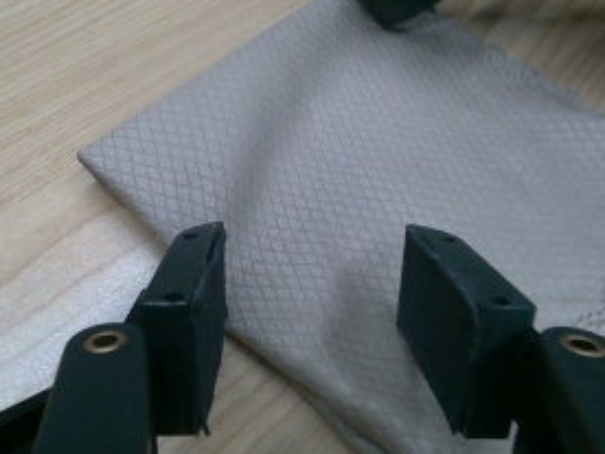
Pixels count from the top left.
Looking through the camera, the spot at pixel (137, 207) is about 10 cm away.
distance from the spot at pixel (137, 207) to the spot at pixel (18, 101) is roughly 7 cm
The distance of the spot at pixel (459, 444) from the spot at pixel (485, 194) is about 7 cm.
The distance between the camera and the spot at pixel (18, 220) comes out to 12 cm.
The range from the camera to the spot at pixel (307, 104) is 14 cm.
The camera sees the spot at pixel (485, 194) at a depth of 13 cm.
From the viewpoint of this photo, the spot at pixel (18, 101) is 13 cm away.
